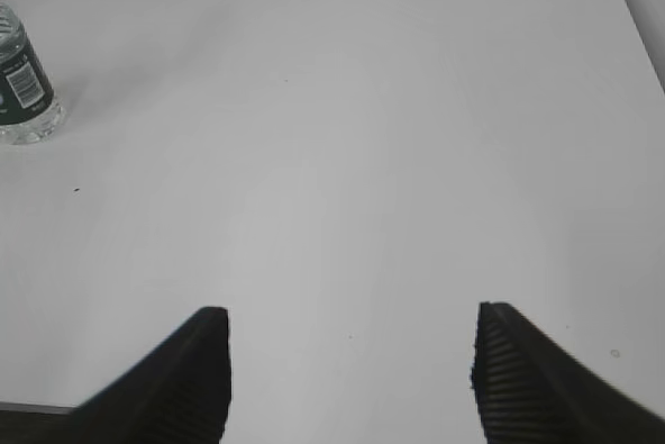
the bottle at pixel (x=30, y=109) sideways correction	left by 9.6 in
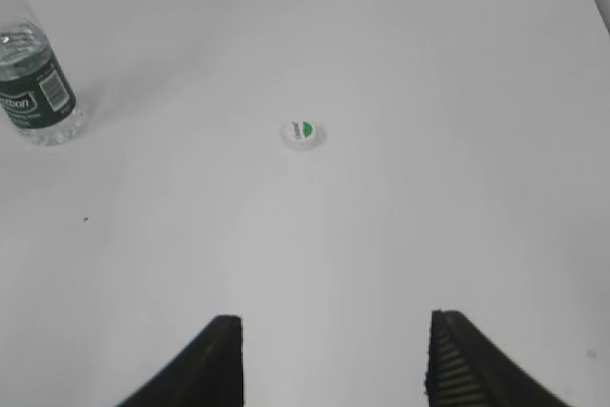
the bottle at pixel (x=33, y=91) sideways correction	left by 9.4 in
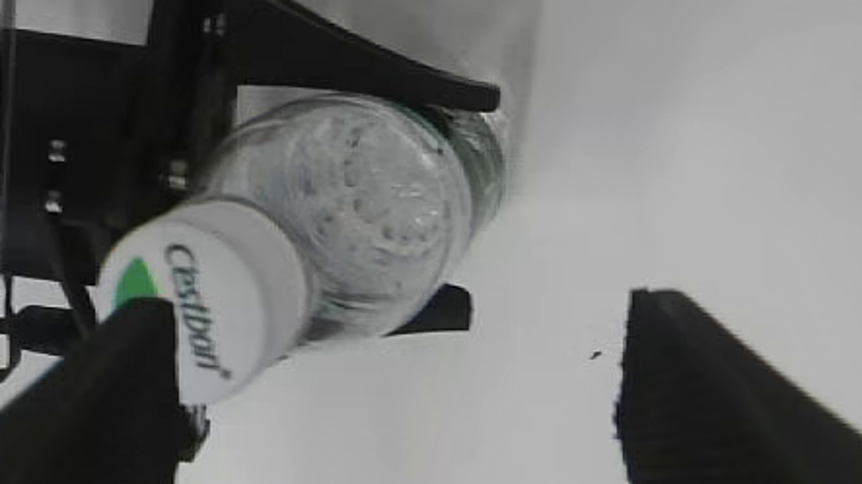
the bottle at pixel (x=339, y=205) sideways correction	left by 0.5 in
